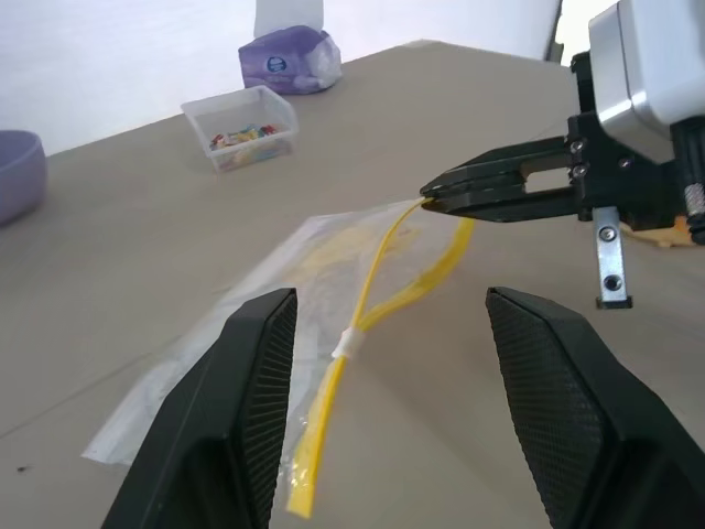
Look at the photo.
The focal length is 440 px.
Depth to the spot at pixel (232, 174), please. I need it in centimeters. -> approx. 45.5 cm
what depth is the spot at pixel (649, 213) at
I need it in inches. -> approx. 6.4 in
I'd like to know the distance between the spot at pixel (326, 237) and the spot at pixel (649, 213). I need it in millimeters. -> approx. 215 mm
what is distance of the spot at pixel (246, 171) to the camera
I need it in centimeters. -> approx. 46.0 cm
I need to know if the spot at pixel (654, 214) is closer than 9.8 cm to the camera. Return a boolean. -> false
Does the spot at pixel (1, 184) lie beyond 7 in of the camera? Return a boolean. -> true
